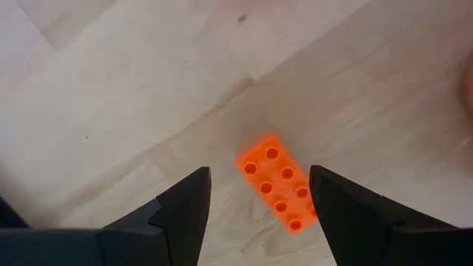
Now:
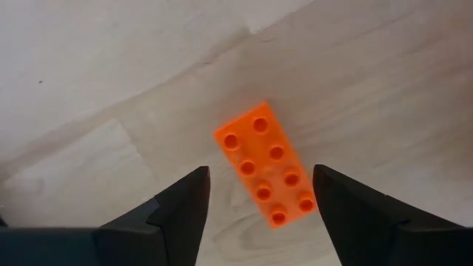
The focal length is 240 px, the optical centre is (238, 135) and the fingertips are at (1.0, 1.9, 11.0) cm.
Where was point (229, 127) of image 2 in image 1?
[247, 156]
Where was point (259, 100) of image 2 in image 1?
[267, 132]
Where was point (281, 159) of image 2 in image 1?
[292, 178]
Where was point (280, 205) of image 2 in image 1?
[295, 214]
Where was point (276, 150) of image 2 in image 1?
[287, 171]
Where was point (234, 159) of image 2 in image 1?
[254, 181]
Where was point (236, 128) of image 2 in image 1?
[253, 157]
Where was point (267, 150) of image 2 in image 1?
[279, 172]
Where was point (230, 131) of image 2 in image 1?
[249, 160]
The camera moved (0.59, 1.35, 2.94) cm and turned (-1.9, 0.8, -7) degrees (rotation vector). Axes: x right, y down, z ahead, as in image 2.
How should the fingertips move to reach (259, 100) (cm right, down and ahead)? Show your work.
In image 1: (267, 132)
Lens distortion: small
Without the rotation = (267, 132) rotated by (1.9, -0.8, 7) degrees = (264, 127)
Disparity in y = 127 − 100 = 27 px
Pixels from centre = 127 − 135 = -8 px
Depth = (focal length × move down − pixels from centre × move ahead) / disparity = (240 × 1.35 − (-8) × 2.94) / 27 = (324 − (-23.52)) / 27 = 347.52 / 27 = 12.9 cm
Right of the camera = (x − centre x) × depth / focal length = (259 − 238) × 12.9 / 240 = 1.1 cm
Down from the camera = (y − centre y) × depth / focal length = (100 − 135) × 12.9 / 240 = -1.9 cm
Offset = (right, down, depth) − fingertips = (1.1, -1.9, 12.9) − (1.0, 1.9, 11.0) = (0.1, -3.8, 1.9) cm
Between the fingers? no
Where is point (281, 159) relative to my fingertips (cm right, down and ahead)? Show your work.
In image 1: (292, 178)
Lens distortion: small
Without the rotation = (292, 178) rotated by (1.9, -0.8, 7) degrees = (283, 176)
Disparity in y = 176 − 159 = 17 px
Pixels from centre = 176 − 135 = 41 px
Depth = (focal length × move down − pixels from centre × move ahead) / disparity = (240 × 1.35 − 41 × 2.94) / 17 = (324 − 120.54) / 17 = 203.46 / 17 = 12.0 cm
Right of the camera = (x − centre x) × depth / focal length = (281 − 238) × 12.0 / 240 = 2.1 cm
Down from the camera = (y − centre y) × depth / focal length = (159 − 135) × 12.0 / 240 = 1.2 cm
Offset = (right, down, depth) − fingertips = (2.1, 1.2, 12.0) − (1.0, 1.9, 11.0) = (1.1, -0.7, 1.0) cm
Between the fingers? maybe
